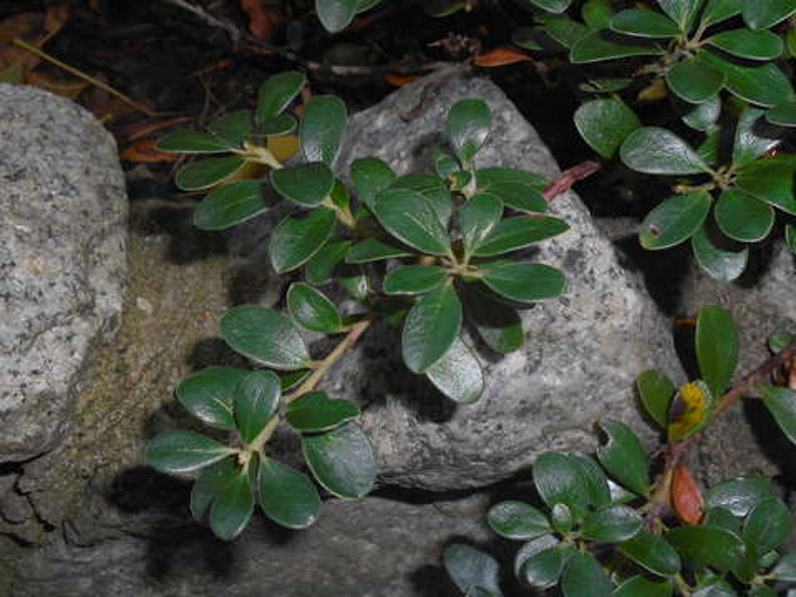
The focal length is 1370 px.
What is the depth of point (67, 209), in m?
0.407
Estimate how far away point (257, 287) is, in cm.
41.6
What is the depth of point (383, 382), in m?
0.372
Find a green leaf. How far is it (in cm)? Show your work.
Position in the image: (519, 234)
Edge pixels: (475, 251), (566, 223)
Size in pixels = √((566 - 475)² + (251 - 223)²) = 95 px
True size ≈ 2.1 cm
Distance from the camera = focal length · true size / size in pixels = 1370 · 2.1 / 95 = 30.3 cm
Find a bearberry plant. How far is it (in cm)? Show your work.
Position in the image: (364, 261)
Edge pixels: (201, 516), (470, 101)
Size in pixels = √((470 - 201)² + (516 - 101)²) = 495 px
True size ≈ 11.3 cm
Distance from the camera = focal length · true size / size in pixels = 1370 · 11.3 / 495 = 31.3 cm
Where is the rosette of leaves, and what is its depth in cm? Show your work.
Position in the image: (254, 425)
Edge pixels: (241, 307), (281, 524)
Size in pixels = √((281 - 241)² + (524 - 307)²) = 221 px
True size ≈ 4.9 cm
Distance from the camera = focal length · true size / size in pixels = 1370 · 4.9 / 221 = 30.4 cm
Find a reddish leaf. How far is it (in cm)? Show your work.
Position in the image: (687, 496)
Edge pixels: (679, 465), (694, 523)
Size in pixels = √((694 - 679)² + (523 - 465)²) = 60 px
True size ≈ 1.6 cm
Distance from the camera = focal length · true size / size in pixels = 1370 · 1.6 / 60 = 36.5 cm
